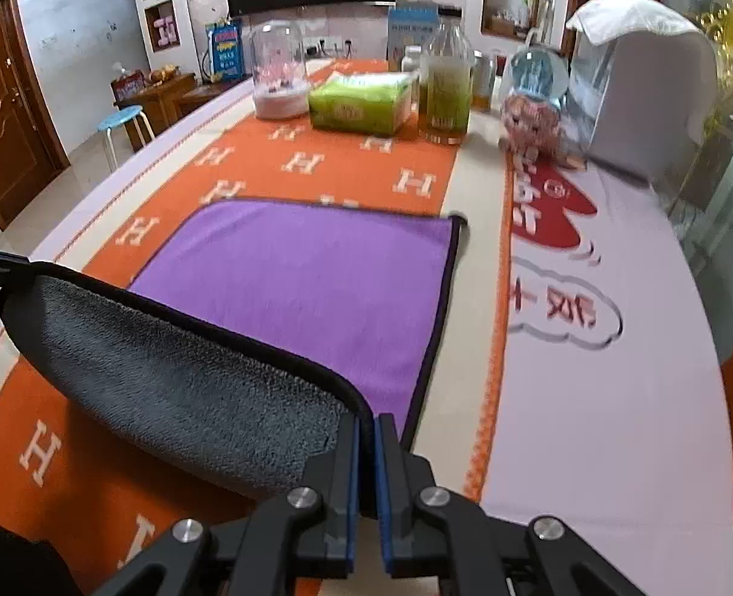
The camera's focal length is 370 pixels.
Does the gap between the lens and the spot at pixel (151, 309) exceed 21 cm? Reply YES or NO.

NO

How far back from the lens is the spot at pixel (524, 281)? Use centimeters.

31.9 cm

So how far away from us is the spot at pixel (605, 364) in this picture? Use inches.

10.2 in

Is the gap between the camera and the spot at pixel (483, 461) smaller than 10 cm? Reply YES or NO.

NO

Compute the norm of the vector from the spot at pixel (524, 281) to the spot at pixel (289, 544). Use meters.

0.313 m

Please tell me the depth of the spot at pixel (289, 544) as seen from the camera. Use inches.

2.2 in

